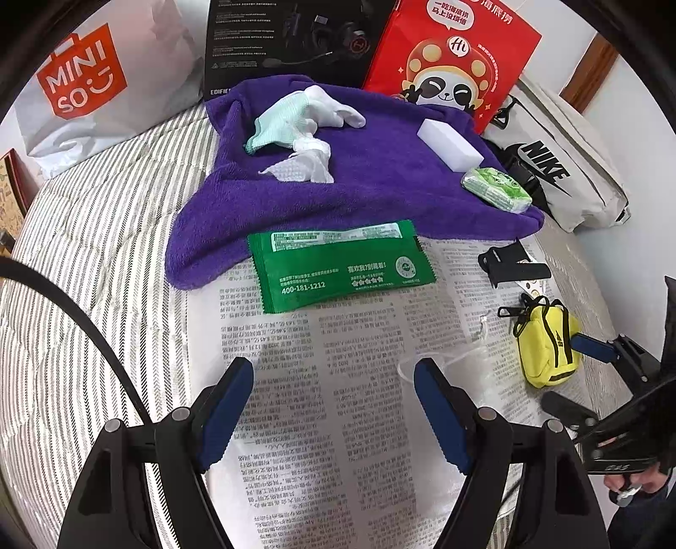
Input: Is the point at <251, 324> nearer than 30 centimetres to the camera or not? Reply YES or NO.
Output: YES
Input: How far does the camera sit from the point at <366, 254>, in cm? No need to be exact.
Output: 18 centimetres
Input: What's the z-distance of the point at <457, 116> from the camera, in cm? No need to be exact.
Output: 29 centimetres
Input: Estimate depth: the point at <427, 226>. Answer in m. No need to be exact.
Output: 0.20 metres
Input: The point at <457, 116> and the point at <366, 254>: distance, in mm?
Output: 304 millimetres
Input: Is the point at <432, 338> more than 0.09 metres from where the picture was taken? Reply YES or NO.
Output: YES
